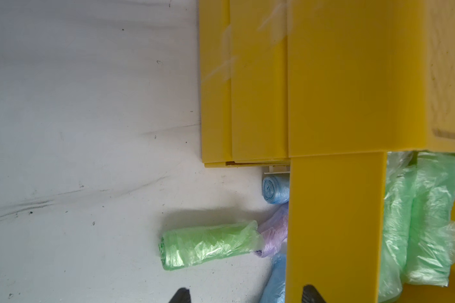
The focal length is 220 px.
Prompt: what length is the green roll near (189,245)
Tell me briefly.
Response: Estimated 115 mm.

Prompt: How far from the camera would you say the green roll near (189,245) is? Answer in a sentence.
Response: It's roughly 233 mm from the lens.

